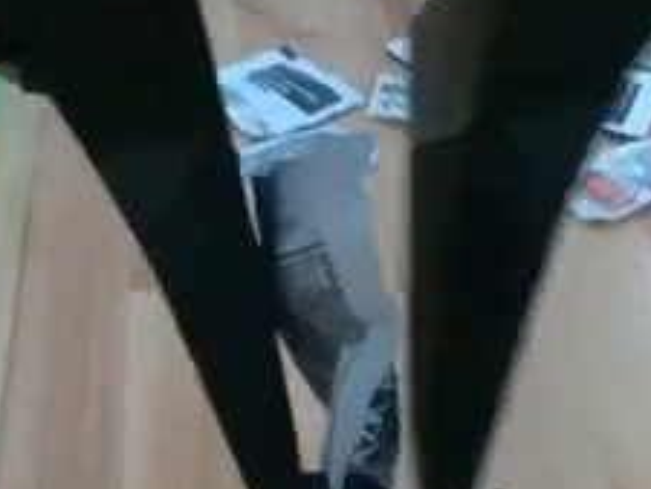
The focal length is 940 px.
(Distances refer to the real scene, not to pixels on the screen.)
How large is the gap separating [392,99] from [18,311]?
0.589ft

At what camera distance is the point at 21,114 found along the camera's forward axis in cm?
36.1

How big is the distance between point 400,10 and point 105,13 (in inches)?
14.51

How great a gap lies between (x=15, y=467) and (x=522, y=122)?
0.182 metres

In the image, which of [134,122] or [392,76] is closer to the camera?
[134,122]

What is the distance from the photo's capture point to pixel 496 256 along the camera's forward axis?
0.116m

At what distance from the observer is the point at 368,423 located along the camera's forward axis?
0.109 metres

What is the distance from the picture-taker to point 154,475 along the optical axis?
243 mm

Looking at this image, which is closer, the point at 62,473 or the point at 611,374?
the point at 62,473

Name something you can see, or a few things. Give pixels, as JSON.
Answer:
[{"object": "packet", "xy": [334, 455]}]

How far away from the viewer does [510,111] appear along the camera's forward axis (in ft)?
0.353

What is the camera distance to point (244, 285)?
112 mm

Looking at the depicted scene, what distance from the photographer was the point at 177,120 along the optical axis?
0.342 feet

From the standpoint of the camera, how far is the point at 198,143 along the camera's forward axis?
0.106 metres

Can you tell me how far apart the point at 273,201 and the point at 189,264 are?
13 millimetres

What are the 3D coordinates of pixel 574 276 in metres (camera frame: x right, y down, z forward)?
(0.082, 0.011, 0.321)

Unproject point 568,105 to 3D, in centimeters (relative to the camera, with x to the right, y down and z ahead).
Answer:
(2.7, -1.5, 10.9)
